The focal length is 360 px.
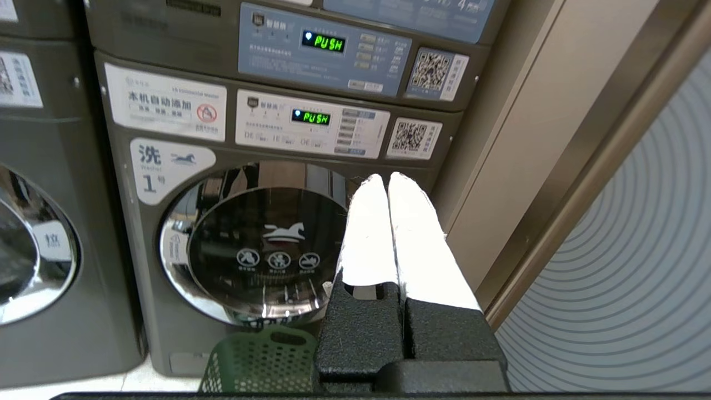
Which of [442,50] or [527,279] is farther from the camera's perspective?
[442,50]

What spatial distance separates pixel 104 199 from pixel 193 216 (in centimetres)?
18.8

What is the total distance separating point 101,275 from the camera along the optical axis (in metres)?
0.850

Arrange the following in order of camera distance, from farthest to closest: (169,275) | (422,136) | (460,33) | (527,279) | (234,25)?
(169,275), (422,136), (460,33), (234,25), (527,279)

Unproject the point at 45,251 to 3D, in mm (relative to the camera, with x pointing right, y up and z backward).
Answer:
(-671, -112, -761)

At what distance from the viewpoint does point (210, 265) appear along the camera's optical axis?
84.9cm

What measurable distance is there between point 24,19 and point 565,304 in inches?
32.93

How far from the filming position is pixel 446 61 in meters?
0.647

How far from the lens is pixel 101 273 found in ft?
2.774

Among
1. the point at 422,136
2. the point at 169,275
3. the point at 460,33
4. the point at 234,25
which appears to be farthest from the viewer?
the point at 169,275

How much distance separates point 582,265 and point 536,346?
138 millimetres

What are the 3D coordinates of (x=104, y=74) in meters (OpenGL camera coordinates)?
(-0.416, 0.205, -0.582)

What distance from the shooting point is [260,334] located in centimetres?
97.8

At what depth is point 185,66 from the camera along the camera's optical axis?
0.575 m

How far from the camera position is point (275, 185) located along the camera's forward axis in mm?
748

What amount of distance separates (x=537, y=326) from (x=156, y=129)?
2.203 feet

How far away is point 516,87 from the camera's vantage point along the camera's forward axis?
678 millimetres

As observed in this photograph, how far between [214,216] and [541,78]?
0.708 m

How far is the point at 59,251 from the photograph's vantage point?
2.526ft

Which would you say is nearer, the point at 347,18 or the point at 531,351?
the point at 531,351

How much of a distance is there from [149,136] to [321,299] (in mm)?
575

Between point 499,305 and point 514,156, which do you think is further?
point 514,156

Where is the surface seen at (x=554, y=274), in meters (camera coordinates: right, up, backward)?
(0.227, -0.086, -0.415)
